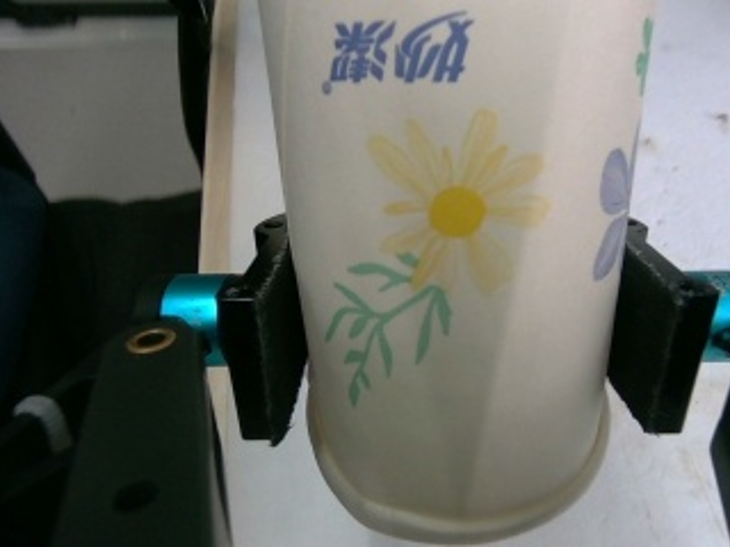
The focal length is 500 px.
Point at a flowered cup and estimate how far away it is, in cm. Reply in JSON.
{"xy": [457, 108], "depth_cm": 6.7}
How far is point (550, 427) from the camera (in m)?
0.09
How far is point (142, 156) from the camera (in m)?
1.01
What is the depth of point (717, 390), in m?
0.19
